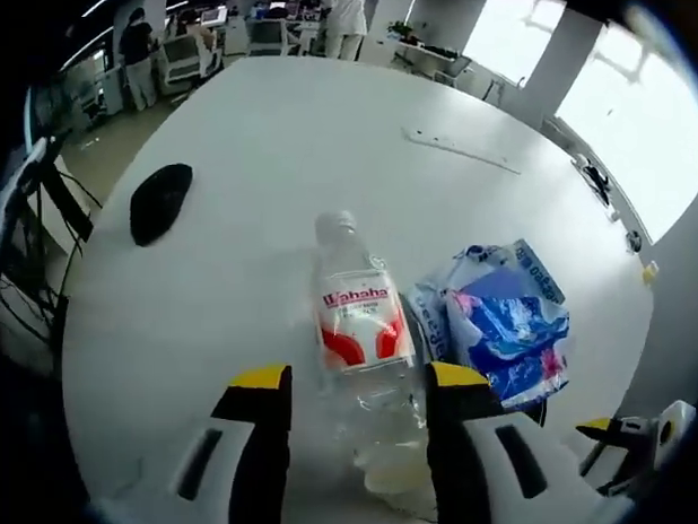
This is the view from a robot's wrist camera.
Between point 165,166 and point 295,419, the object deeper in the scene is point 165,166.
From point 165,166 to point 482,125 it is 721 millimetres.
The camera is separated from point 197,246 by 184 millimetres.
Point 421,64 appears at a camera distance of 2348 millimetres.
The distance from the camera to point 482,125 minus the distance to point 342,165 comes out to 240 millimetres.
Point 421,64 lies at a distance from point 295,419 of about 3751 millimetres.
Measured from the camera, point 387,288 is 140 millimetres away.
The segment joining point 197,246 and point 342,165 has a length of 189 millimetres.
